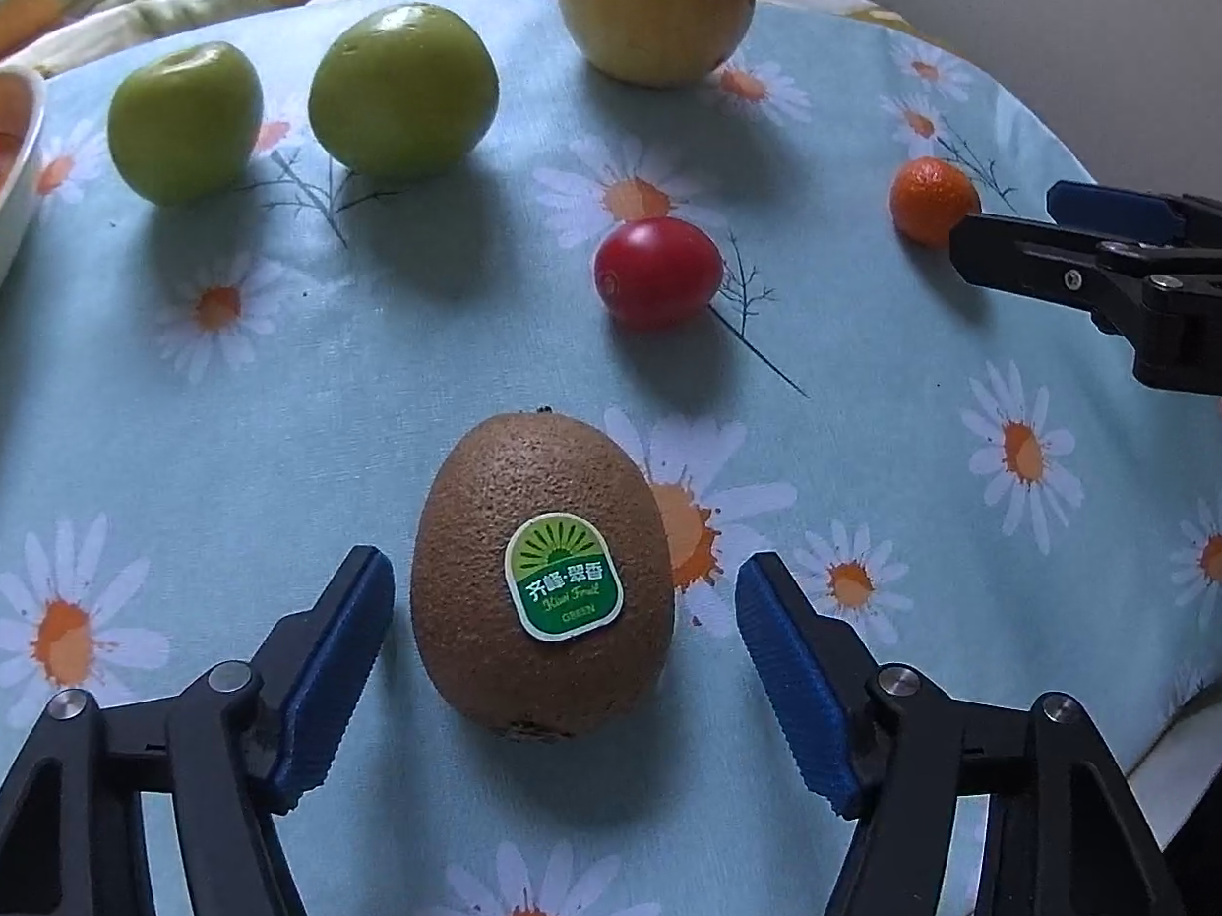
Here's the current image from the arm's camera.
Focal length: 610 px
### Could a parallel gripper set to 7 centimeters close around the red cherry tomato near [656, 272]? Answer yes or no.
Yes

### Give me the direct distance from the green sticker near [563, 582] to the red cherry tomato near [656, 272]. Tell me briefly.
8.0 centimeters or so.

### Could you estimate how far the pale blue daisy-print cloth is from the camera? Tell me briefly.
Roughly 13.6 centimeters.

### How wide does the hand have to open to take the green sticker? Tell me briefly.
Something like 1.8 centimeters.

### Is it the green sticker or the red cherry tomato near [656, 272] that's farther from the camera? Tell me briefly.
I'd go with the red cherry tomato.

